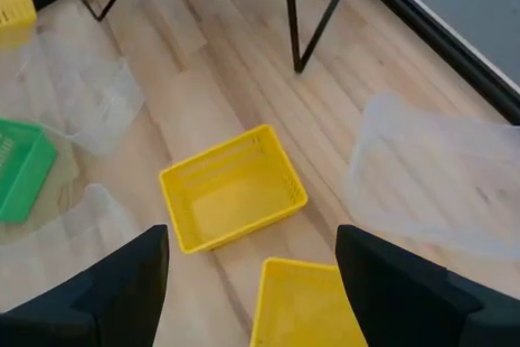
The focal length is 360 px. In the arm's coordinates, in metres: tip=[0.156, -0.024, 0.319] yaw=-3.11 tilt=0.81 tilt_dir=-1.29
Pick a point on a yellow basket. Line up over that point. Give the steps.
Yellow basket: at (232, 189)
Spot straight below the gripper: (306, 311)
Error right in the picture ≈ -0.084 m
Error up in the picture ≈ 0.154 m
Picture right, in the arm's axes = (cos(yaw), sin(yaw)) = (cos(-3.11), sin(-3.11)) = (-1.000, -0.032)
Picture up, in the arm's axes = (-sin(yaw), cos(yaw)) = (0.032, -1.000)
Move = error right × picture right + error up × picture up = -0.084 × (-1.000, -0.032) + 0.154 × (0.032, -1.000) = (0.089, -0.151) m
Goal = tip + move = (0.156, -0.024) + (0.089, -0.151) = (0.245, -0.175) m
Distance to move = √(0.089² + (-0.151)²) = 0.175 m
Already lined up (within 0.02 m)? 0.175 ≥ 0.02, so no
